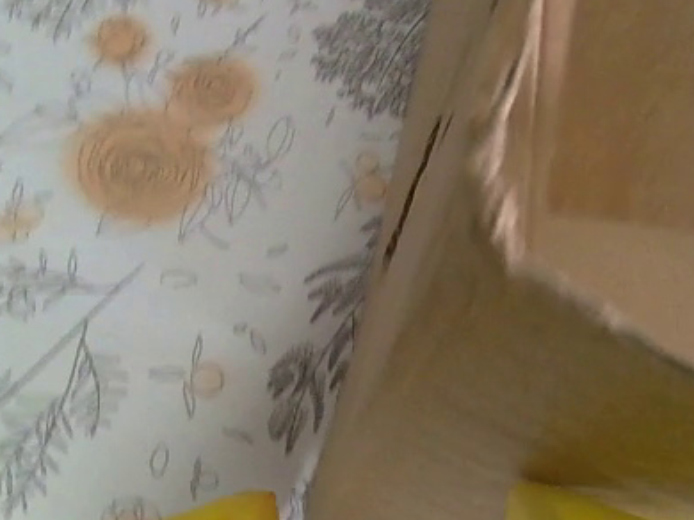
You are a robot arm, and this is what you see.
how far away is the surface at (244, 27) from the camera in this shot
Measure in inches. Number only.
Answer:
10.7
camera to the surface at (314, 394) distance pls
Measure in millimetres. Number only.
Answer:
207
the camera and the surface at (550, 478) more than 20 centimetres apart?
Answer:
No.
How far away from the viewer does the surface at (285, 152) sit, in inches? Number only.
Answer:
9.7
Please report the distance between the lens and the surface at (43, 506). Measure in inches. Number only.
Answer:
7.0
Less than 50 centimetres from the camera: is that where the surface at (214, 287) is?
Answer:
Yes.
